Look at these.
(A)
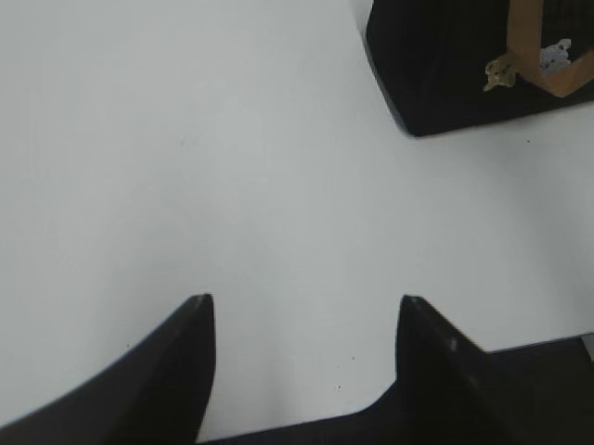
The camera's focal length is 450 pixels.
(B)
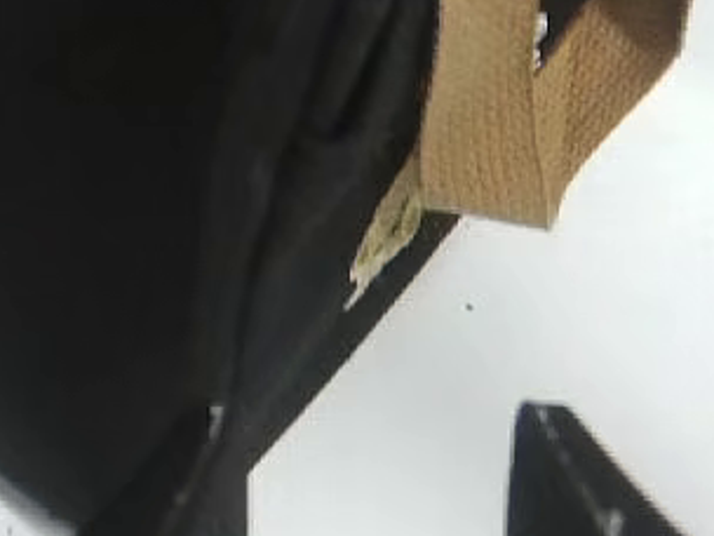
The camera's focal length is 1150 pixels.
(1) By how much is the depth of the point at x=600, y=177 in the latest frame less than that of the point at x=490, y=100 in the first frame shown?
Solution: 10.5 centimetres
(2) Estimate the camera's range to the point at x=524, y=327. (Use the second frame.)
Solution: around 24.4 centimetres
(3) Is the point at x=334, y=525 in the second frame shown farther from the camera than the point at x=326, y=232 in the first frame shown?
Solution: no
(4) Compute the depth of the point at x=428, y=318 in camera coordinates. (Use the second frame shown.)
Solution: around 23.5 centimetres
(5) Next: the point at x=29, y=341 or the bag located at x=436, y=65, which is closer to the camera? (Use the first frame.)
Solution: the point at x=29, y=341
